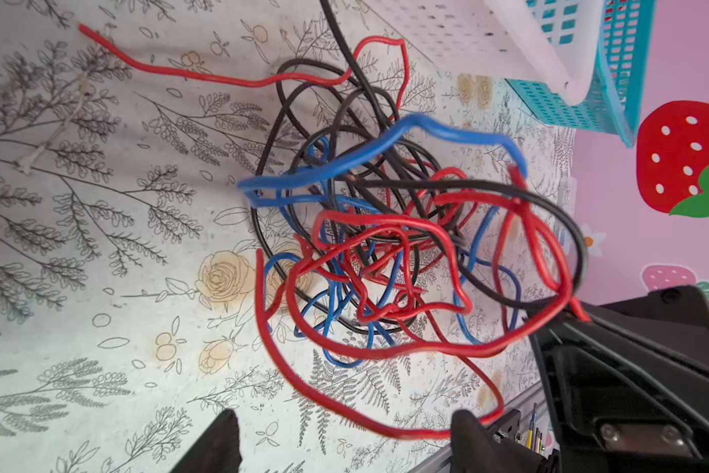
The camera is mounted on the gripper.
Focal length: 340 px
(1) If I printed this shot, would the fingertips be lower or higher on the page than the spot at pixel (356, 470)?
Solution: Higher.
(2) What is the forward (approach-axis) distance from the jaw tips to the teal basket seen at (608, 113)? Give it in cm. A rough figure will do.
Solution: 28 cm.
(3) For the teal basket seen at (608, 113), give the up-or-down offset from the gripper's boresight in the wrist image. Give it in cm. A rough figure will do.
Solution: Up by 3 cm.
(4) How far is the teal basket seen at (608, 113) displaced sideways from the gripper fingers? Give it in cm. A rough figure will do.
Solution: Right by 26 cm.
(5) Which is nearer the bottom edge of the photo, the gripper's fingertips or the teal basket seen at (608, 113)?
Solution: The gripper's fingertips.
